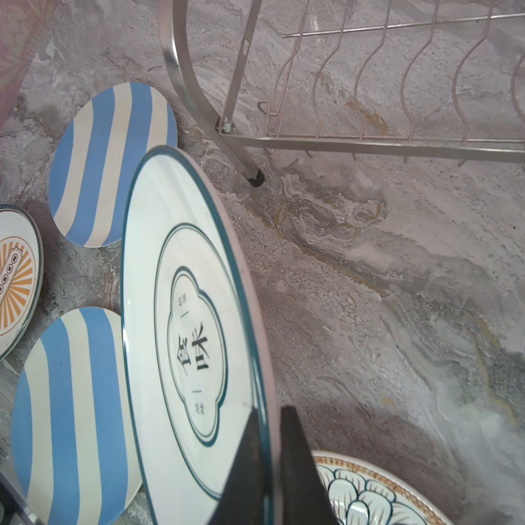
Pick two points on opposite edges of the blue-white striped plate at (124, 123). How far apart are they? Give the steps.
Physical span ~ 20.5 cm
Opposite edges: (63, 234), (151, 87)
Span in the image = sqrt((151 - 63)**2 + (234 - 87)**2) = 171 px
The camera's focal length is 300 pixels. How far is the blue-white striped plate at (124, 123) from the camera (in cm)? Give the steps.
Depth = focal length * physical span / span in the image = 300 * 20.5 / 171 = 36.0 cm
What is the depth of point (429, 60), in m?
0.26
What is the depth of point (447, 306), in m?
0.22
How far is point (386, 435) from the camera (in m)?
0.22
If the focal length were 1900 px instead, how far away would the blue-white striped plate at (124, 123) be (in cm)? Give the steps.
Depth = focal length * physical span / span in the image = 1900 * 20.5 / 171 = 227.8 cm
